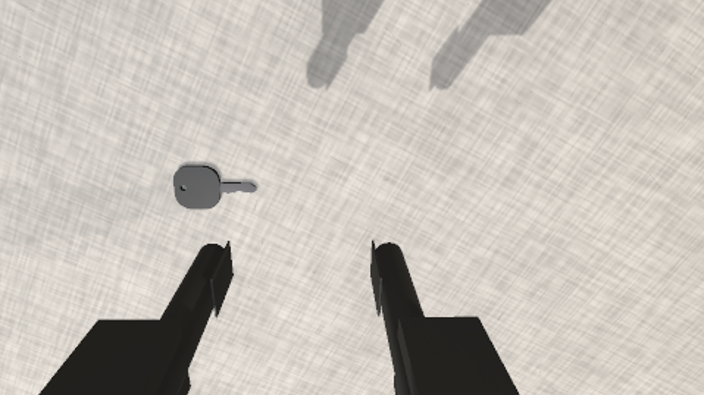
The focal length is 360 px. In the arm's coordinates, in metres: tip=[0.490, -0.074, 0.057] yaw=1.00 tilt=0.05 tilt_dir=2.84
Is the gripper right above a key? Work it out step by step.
Key: pixel (203, 187)
Where the gripper would land: (312, 183)
Gap right in the picture ≈ -0.065 m
Gap up in the picture ≈ -0.001 m
Picture right, in the arm's axes = (cos(yaw), sin(yaw)) = (cos(1.00), sin(1.00)) = (0.540, 0.841)
Picture up, in the arm's axes = (-sin(yaw), cos(yaw)) = (-0.841, 0.540)
Move = gap right · picture right + gap up · picture up = -0.065 · (0.540, 0.841) + (-0.001) · (-0.841, 0.540) = (-0.034, -0.055) m
Target = tip + move = (0.490, -0.074) + (-0.034, -0.055) = (0.456, -0.129) m
Length of the move = √((-0.034)² + (-0.055)²) = 0.065 m
Lined up (within 0.02 m)? 0.065 ≥ 0.02, so no
